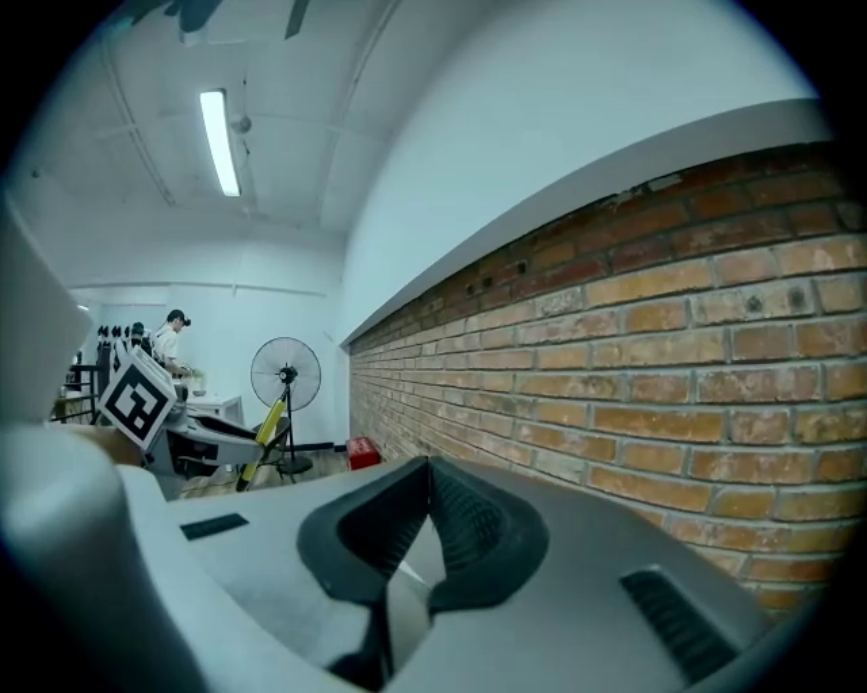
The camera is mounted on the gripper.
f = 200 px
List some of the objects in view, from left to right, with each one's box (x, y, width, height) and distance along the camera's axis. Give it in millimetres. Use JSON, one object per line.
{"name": "black pedestal fan", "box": [251, 337, 70, 139], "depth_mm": 1841}
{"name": "red box", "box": [347, 437, 34, 33], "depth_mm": 1251}

